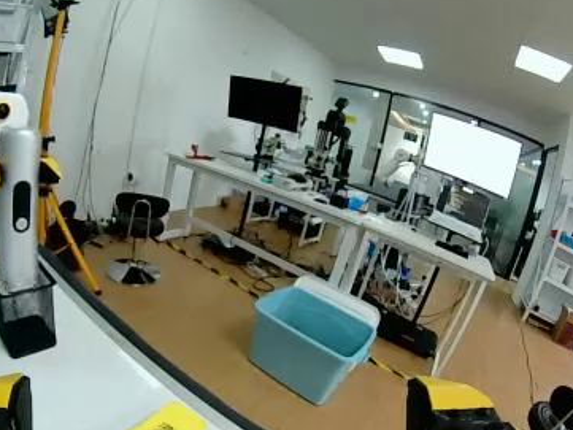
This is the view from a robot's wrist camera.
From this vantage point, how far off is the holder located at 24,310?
The camera is 284 mm from the holder located at 24,310.
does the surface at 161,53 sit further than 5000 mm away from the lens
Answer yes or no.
no
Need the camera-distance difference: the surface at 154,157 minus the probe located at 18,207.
Something like 2765 mm.
